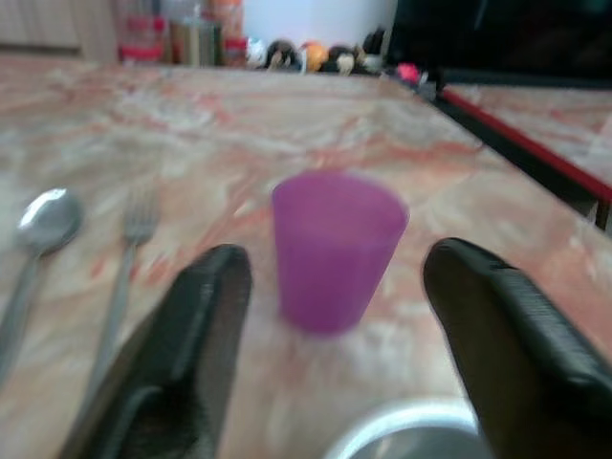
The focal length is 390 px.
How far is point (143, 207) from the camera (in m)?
0.326
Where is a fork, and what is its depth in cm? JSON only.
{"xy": [141, 217], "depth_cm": 31.2}
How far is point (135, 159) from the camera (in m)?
0.402
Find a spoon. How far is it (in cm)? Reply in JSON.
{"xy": [52, 219], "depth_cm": 27.7}
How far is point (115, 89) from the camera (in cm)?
58.6
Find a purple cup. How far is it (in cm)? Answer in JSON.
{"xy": [328, 274], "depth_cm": 18.6}
